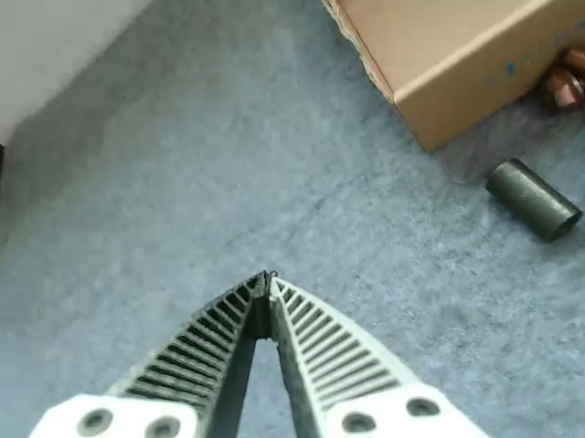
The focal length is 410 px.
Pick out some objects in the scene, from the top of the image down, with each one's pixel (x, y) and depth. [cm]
- copper pipe fitting: [573, 59]; 17.0 cm
- cardboard box: [446, 66]; 16.2 cm
- copper pipe fitting: [562, 89]; 17.3 cm
- dark metal cylinder: [547, 212]; 16.5 cm

